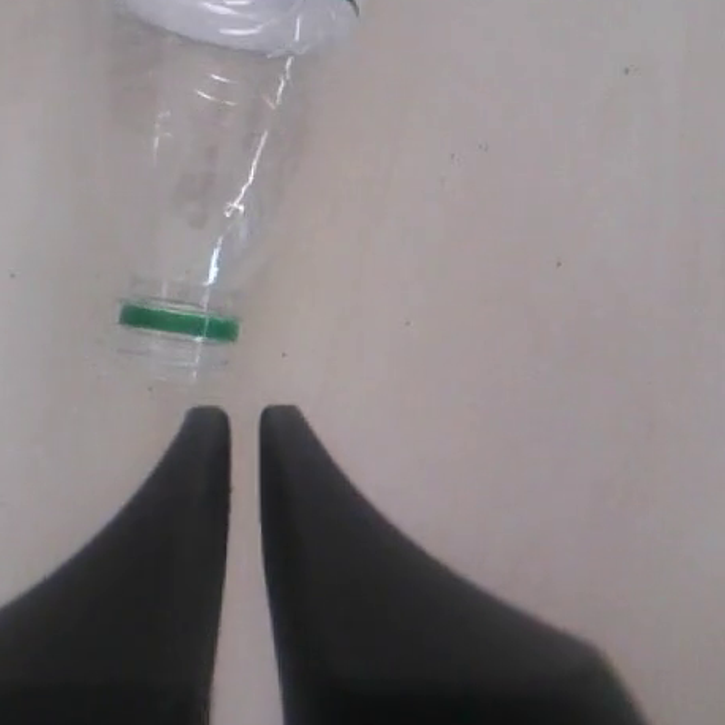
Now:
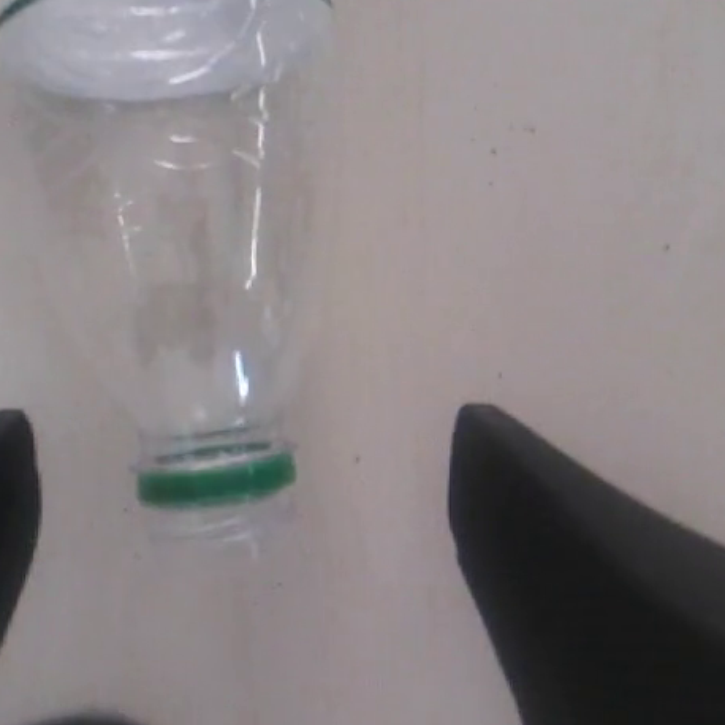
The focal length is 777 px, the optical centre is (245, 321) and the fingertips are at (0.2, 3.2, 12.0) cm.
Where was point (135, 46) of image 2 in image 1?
out of view
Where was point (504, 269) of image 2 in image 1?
[432, 251]
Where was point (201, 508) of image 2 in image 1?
[162, 337]
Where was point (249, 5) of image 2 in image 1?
out of view
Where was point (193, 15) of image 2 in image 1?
out of view
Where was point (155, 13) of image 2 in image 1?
out of view
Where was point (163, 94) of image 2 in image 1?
[217, 40]
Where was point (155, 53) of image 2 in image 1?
[220, 7]
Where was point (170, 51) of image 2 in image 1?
[230, 10]
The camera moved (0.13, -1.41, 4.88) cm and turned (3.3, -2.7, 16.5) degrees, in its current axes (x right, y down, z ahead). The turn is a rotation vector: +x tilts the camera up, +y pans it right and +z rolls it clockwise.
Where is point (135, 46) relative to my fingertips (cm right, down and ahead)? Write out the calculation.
In image 1: out of view, so can't triangulate
Depth ≈ 18.1 cm
Right of the camera = (x - centre x) * depth / focal length = (135 - 245) * 18.1 / 777 = -2.6 cm
Down from the camera = (y - centre y) * depth / focal length = (46 - 321) * 18.1 / 777 = -6.4 cm
Offset = (right, down, depth) - fingertips = (-2.6, -6.4, 18.1) - (0.2, 3.2, 12.0) = (-2.8, -9.6, 6.1) cm
Is that point where the fingertips would close? no
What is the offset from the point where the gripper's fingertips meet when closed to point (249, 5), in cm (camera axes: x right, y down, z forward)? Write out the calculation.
In image 1: out of view, so can't triangulate
Depth ≈ 18.2 cm
Right of the camera = (x - centre x) * depth / focal length = (249 - 245) * 18.2 / 777 = 0.1 cm
Down from the camera = (y - centre y) * depth / focal length = (5 - 321) * 18.2 / 777 = -7.4 cm
Offset = (right, down, depth) - fingertips = (0.1, -7.4, 18.2) - (0.2, 3.2, 12.0) = (-0.1, -10.6, 6.2) cm
Is that point where the fingertips would close? no
